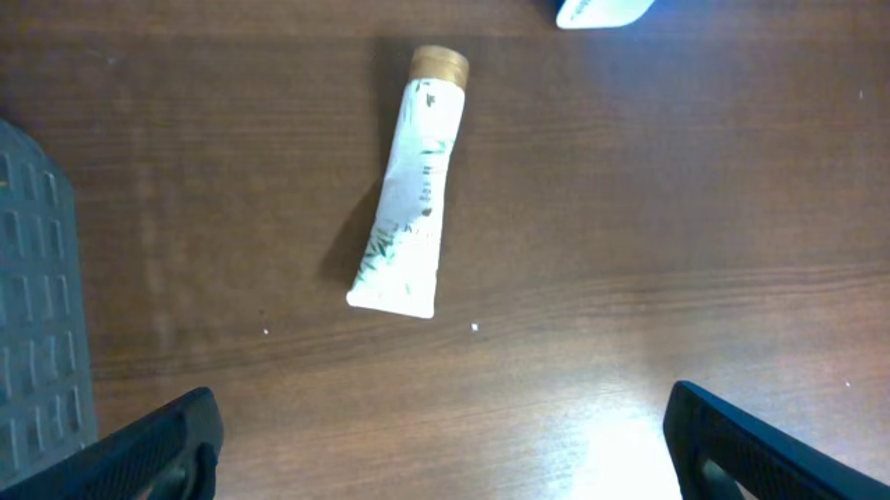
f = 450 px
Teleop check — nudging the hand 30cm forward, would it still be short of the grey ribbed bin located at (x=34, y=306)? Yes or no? no
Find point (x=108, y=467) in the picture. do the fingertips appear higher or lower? The fingertips are higher in the picture.
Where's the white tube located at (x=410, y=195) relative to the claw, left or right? Left, I think.
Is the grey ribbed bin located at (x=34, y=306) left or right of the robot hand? Should be left.
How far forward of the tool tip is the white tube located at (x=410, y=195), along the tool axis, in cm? Roughly 26.5cm ahead of the tips.
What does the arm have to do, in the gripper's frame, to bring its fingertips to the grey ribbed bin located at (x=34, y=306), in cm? It's 23.4cm to the left, 6.7cm down and 14.2cm forward.
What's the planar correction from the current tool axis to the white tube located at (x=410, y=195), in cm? Aligning the claw with the white tube located at (x=410, y=195) in gripper coordinates takes 2.8cm to the left and 4.4cm down.
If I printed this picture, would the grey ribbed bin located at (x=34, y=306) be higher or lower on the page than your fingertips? The grey ribbed bin located at (x=34, y=306) is higher in the picture.
